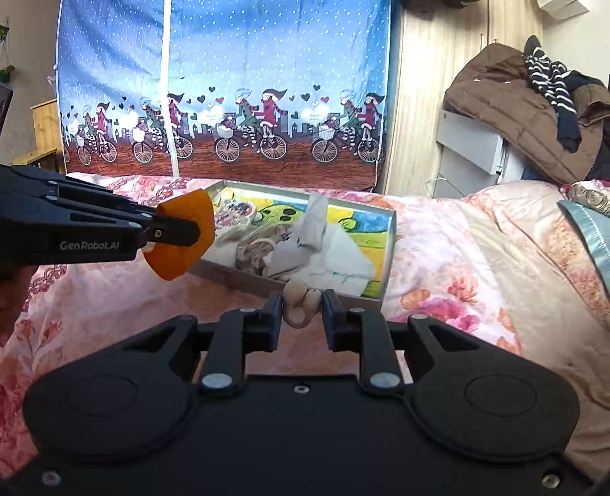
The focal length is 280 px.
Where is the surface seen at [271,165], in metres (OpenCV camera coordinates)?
(-0.123, -0.272, 1.016)

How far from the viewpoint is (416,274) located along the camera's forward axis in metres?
0.372

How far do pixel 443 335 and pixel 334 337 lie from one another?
37mm

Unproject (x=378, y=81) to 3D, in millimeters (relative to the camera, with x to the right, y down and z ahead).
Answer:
(274, -587, 917)

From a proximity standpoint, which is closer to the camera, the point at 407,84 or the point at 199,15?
the point at 199,15

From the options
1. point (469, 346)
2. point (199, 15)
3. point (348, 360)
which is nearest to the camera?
point (469, 346)

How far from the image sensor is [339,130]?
38.78 inches

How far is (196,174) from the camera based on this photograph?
100.1cm

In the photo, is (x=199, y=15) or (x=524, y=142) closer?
(x=524, y=142)

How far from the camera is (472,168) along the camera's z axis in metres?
0.742

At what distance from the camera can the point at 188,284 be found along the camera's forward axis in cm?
33.0

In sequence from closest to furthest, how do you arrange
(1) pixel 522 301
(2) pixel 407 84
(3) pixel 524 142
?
(1) pixel 522 301
(3) pixel 524 142
(2) pixel 407 84

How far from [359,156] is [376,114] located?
0.179 meters

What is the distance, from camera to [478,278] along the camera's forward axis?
36.4 centimetres

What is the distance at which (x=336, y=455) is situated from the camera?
0.126 ft

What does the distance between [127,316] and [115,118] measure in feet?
3.066

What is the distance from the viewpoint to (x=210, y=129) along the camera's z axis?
91.6cm

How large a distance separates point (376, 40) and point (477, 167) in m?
0.595

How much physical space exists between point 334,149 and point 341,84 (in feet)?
0.814

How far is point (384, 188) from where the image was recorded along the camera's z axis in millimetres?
1147

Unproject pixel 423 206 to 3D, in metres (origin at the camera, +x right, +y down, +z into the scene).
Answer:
(0.256, -0.069, 0.572)

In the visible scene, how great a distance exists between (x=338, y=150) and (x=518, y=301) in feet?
2.761
